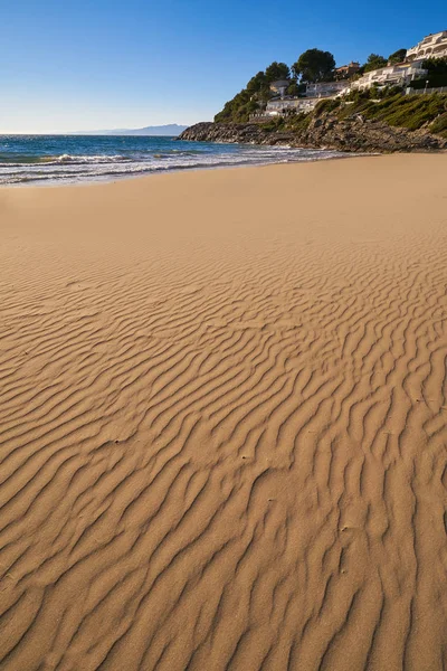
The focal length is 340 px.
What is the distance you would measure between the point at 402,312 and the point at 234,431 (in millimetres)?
3671

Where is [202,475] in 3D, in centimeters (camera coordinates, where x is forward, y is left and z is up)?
(310, 19, -128)

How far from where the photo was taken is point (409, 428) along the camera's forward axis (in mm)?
3473

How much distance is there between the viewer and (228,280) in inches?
269

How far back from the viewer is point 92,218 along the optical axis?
11891 mm

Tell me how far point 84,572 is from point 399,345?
4.44 metres

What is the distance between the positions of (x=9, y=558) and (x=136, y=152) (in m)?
49.6

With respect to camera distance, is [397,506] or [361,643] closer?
[361,643]

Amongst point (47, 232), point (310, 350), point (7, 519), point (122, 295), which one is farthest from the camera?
point (47, 232)

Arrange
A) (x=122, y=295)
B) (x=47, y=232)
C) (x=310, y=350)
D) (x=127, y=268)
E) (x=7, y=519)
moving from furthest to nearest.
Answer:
(x=47, y=232)
(x=127, y=268)
(x=122, y=295)
(x=310, y=350)
(x=7, y=519)

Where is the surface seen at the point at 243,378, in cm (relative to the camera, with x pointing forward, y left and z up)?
(422, -24, -54)

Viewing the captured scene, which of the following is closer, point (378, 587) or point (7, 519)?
point (378, 587)

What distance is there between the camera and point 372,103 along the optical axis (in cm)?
6022

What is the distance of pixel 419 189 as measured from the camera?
15.9 m

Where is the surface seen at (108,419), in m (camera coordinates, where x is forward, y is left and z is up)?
(3.65, 1.24, -0.91)

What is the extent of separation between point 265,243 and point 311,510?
23.9ft

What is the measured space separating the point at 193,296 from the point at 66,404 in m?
3.06

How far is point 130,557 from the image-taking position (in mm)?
2520

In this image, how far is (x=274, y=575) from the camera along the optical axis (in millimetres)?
2404

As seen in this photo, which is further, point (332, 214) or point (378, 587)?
point (332, 214)

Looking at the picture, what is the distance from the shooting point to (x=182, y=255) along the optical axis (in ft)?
27.1

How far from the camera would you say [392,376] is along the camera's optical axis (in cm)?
417

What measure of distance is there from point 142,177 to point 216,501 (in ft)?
78.0
